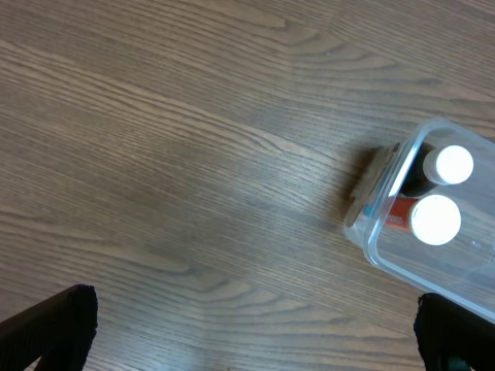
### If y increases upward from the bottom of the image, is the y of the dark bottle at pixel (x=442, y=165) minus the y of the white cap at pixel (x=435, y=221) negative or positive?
positive

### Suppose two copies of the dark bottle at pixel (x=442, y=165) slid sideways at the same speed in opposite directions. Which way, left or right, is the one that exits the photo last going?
left

